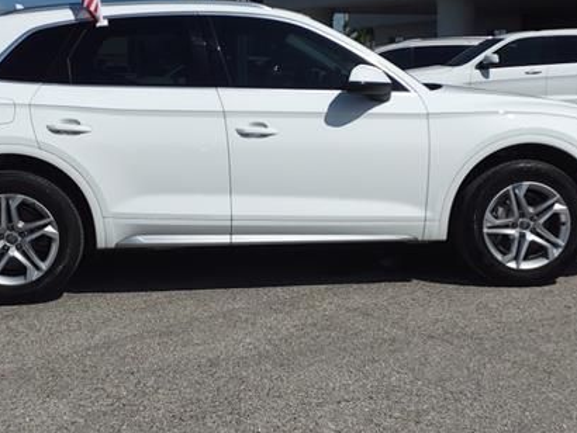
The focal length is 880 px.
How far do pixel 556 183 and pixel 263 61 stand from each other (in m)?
1.96

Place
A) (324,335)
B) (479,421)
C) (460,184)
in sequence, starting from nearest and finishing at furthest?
(479,421), (324,335), (460,184)

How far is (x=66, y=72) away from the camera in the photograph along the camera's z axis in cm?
522

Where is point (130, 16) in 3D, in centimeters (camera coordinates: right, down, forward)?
(-97, -123, 532)

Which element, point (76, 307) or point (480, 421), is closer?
point (480, 421)

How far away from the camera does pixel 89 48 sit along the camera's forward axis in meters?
5.25

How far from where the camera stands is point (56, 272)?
5.16 m

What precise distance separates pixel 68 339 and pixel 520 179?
284cm

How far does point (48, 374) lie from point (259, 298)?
5.09 ft

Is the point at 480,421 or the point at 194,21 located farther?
the point at 194,21

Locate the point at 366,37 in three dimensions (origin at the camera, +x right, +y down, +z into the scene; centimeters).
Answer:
(558, -1281, 6240)

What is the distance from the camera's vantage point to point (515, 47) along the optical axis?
44.7 feet

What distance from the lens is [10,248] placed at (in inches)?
202

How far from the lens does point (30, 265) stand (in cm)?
516

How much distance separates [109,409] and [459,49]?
12187mm

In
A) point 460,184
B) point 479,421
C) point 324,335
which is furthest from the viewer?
point 460,184

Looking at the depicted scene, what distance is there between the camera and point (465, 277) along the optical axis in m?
5.80

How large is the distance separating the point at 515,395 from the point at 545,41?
1087 centimetres

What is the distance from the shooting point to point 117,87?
5.18m

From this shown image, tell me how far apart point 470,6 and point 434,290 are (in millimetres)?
23777

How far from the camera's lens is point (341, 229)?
210 inches

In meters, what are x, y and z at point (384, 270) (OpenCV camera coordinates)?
(0.65, 0.37, 6.02)

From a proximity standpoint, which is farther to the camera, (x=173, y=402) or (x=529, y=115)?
(x=529, y=115)
